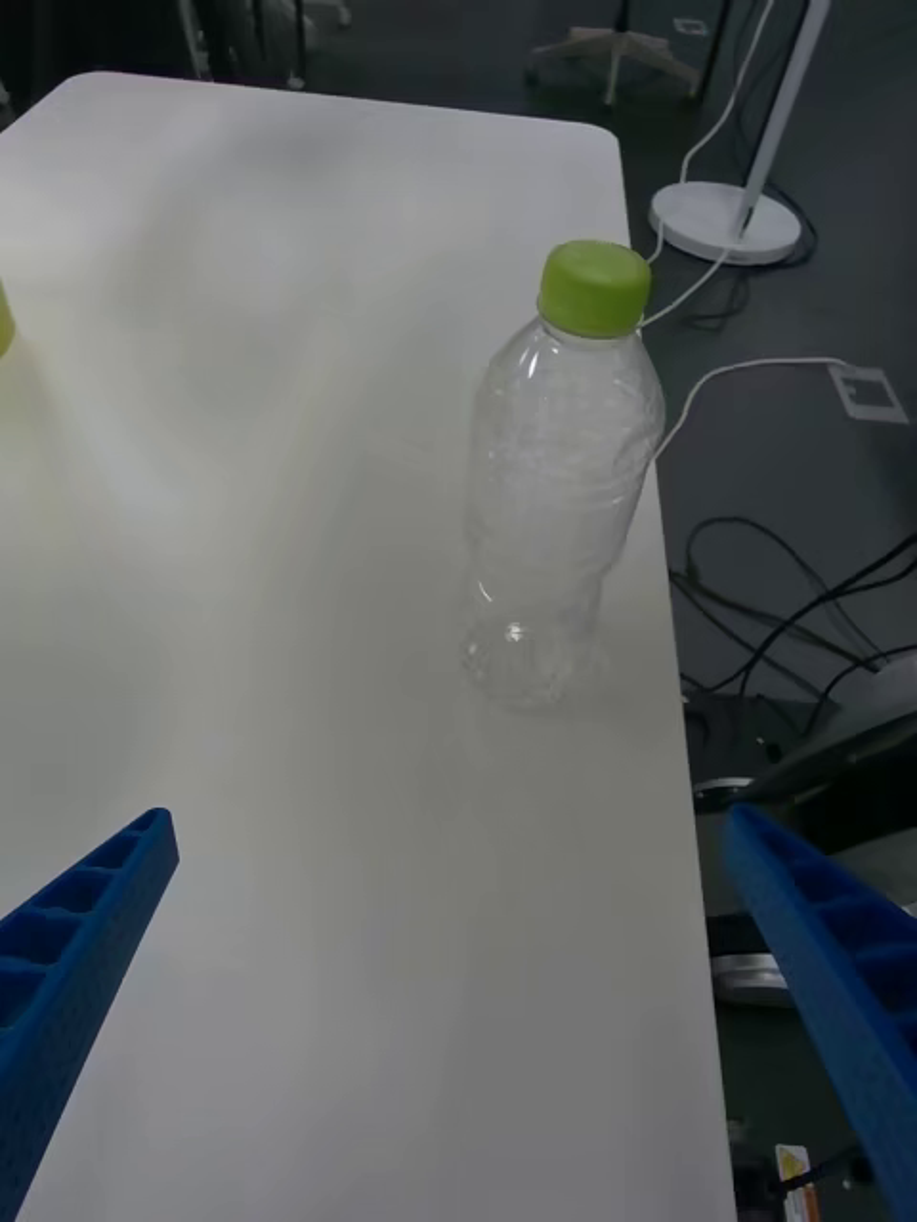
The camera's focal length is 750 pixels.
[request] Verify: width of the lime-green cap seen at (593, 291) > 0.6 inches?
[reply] Yes.
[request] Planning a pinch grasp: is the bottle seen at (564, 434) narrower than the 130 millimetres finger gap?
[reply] Yes.
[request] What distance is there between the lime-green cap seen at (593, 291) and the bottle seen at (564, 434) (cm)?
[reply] 4.3
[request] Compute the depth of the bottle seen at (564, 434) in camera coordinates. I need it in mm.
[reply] 233
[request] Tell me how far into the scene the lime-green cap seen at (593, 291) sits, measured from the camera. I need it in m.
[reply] 0.208
